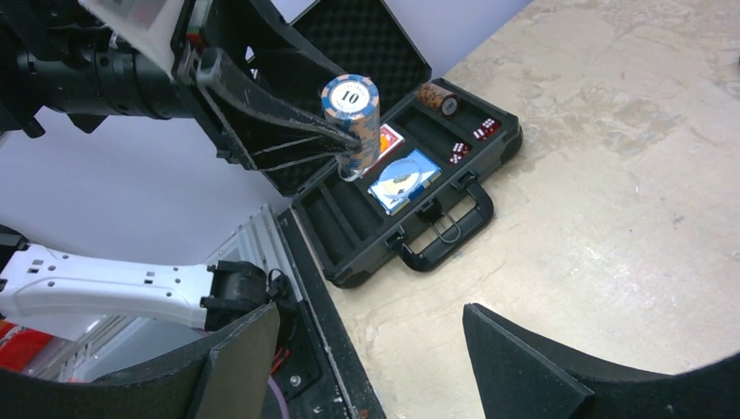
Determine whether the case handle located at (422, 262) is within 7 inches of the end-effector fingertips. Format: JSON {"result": false}
